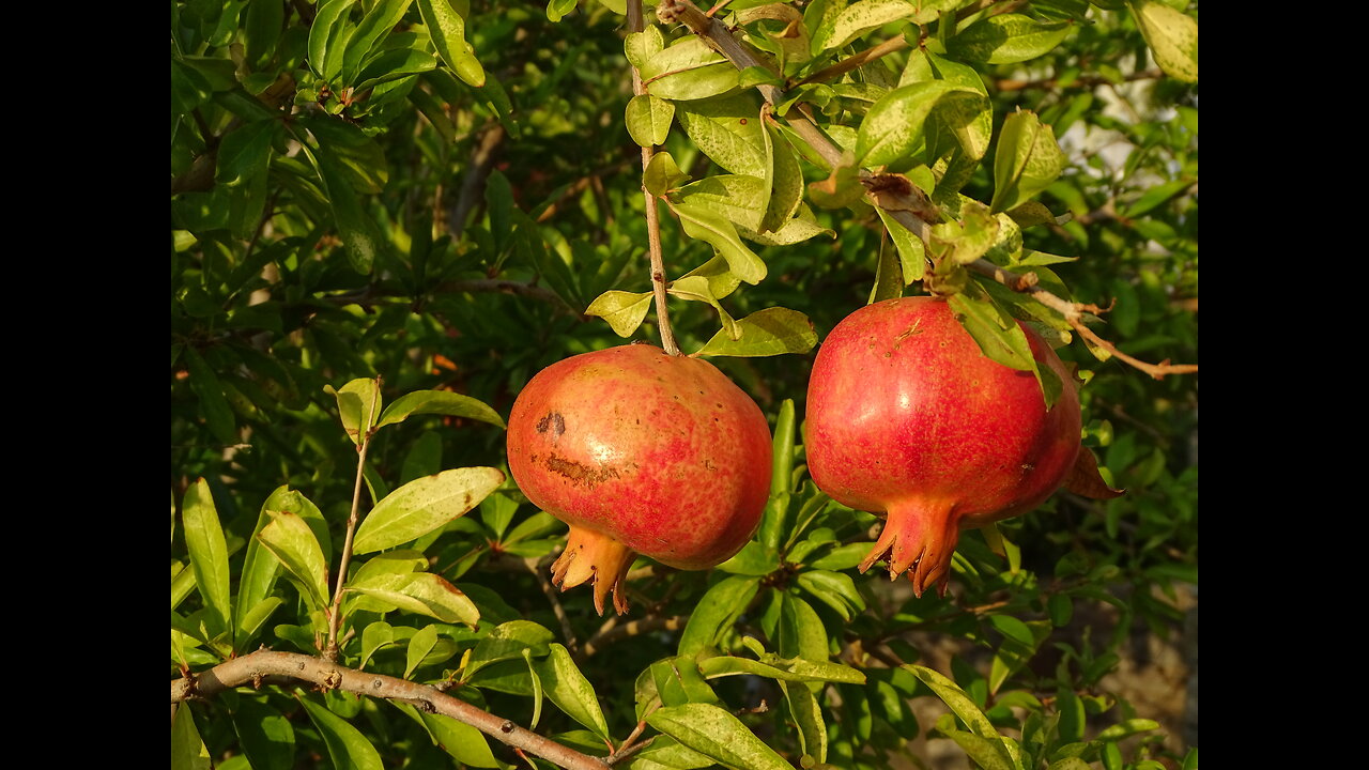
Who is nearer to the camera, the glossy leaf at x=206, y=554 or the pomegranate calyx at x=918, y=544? pomegranate calyx
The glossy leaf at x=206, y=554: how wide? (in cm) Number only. 1.4
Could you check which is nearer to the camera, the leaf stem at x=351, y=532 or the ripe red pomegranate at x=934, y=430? ripe red pomegranate
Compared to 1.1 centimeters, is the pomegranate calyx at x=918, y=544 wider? yes
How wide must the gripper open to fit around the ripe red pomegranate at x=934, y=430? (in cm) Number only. 8.5
